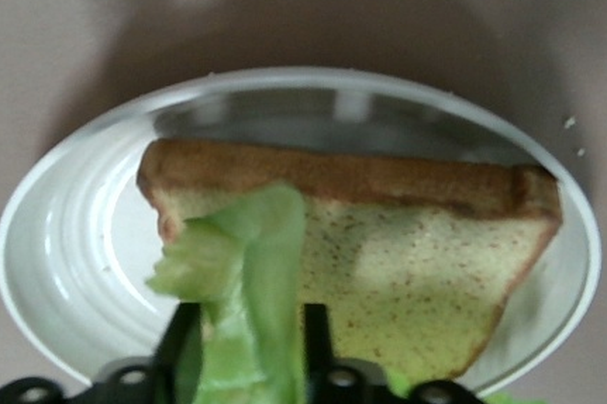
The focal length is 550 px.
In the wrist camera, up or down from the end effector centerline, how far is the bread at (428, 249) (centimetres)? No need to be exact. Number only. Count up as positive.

3

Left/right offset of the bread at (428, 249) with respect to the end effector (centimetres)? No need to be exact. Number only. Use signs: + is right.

5

